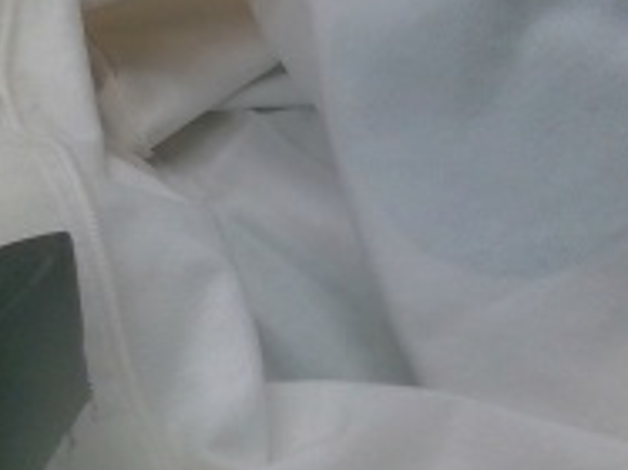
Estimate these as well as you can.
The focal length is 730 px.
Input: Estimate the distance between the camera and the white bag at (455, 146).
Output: It's roughly 17.9 centimetres from the lens.
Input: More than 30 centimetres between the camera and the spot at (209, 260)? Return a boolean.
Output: False
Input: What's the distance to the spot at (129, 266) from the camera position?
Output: Depth: 16.0 centimetres.
